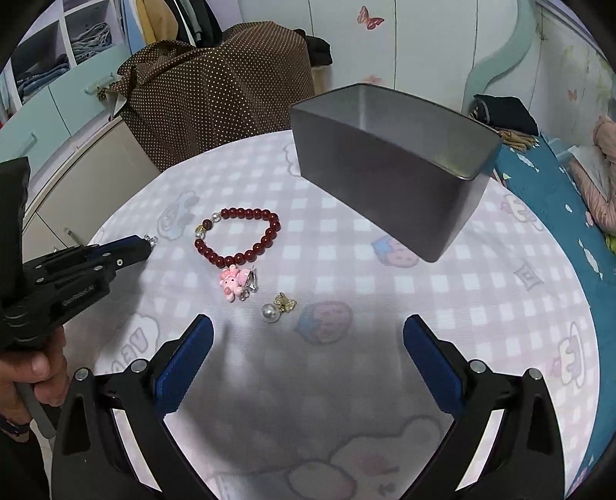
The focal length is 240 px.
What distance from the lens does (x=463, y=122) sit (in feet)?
0.443

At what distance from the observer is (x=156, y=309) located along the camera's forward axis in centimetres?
14.8

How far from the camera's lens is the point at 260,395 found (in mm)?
109

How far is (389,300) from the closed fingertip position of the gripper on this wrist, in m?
0.047

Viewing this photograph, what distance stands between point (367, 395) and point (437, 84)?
1.312 meters

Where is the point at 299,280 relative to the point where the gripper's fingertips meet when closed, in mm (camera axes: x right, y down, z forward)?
(-6, -17, 19)

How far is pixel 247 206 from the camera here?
19.8 centimetres

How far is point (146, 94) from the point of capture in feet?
1.575

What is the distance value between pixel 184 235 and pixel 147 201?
108 millimetres

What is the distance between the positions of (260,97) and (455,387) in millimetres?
694

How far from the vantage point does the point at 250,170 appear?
0.755 ft

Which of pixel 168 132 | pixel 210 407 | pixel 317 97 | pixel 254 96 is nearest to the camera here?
pixel 210 407

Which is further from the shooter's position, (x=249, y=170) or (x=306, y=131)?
(x=249, y=170)

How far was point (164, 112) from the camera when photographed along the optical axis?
53.3cm

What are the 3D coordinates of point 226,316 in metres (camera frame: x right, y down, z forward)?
(-0.051, 0.042, 0.140)

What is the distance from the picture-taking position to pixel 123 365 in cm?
12.2

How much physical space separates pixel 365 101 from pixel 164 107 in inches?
25.41

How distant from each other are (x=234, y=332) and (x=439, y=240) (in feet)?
0.440

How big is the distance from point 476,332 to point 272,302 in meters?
0.128

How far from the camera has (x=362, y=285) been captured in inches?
5.53

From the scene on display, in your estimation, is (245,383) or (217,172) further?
(217,172)

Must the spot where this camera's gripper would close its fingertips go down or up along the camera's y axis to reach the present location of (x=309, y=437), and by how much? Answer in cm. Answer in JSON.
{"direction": "down", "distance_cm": 5.8}

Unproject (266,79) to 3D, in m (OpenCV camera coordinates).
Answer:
(-0.118, -0.487, 0.540)

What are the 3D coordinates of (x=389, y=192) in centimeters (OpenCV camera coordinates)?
(5.0, -3.5, 13.5)

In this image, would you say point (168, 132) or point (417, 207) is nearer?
point (417, 207)

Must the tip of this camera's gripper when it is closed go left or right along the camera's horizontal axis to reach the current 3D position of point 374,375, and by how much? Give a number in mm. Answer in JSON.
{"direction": "right", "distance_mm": 34}

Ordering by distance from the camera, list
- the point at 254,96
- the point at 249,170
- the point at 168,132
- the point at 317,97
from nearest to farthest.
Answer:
the point at 317,97
the point at 249,170
the point at 254,96
the point at 168,132
